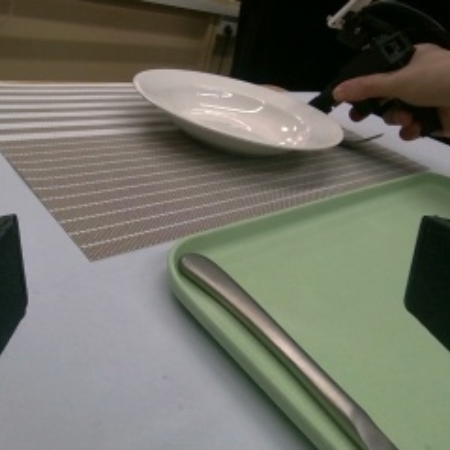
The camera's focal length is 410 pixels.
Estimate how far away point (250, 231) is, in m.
0.259
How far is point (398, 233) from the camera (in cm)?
31.2
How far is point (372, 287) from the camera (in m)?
0.243
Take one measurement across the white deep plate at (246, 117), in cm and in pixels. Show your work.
Physical size ≈ 18.9 cm
Opposite edges: (137, 89), (338, 143)
Size in the image = sqrt((338 - 137)^2 + (143 - 89)^2) = 208 px
